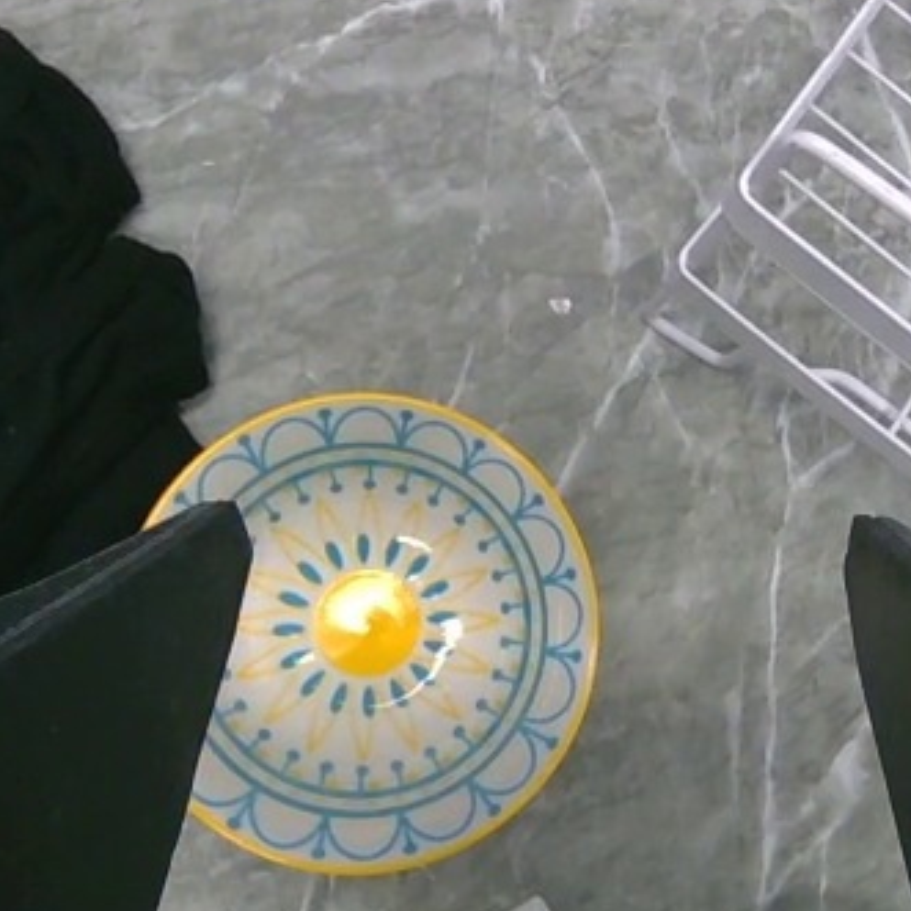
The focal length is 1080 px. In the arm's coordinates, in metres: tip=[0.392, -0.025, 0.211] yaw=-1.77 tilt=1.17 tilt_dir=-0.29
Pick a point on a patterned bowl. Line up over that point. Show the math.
Patterned bowl: pixel (408, 675)
Where the gripper would land: (442, 628)
Offset right in the image ≈ -0.009 m
Offset up in the image ≈ -0.014 m
Image right, in the arm's axes = (cos(yaw), sin(yaw)) = (cos(-1.77), sin(-1.77)) = (-0.198, -0.980)
Image up, in the arm's axes = (-sin(yaw), cos(yaw)) = (0.980, -0.198)
Move = offset right × image right + offset up × image up = -0.009 × (-0.198, -0.980) + (-0.014) × (0.980, -0.198) = (-0.012, 0.012) m
New position = tip + move = (0.392, -0.025) + (-0.012, 0.012) = (0.380, -0.013) m
Length of the move = √((-0.012)² + 0.012²) = 0.017 m
Lined up already (within 0.02 m)? 0.017 < 0.02, so yes
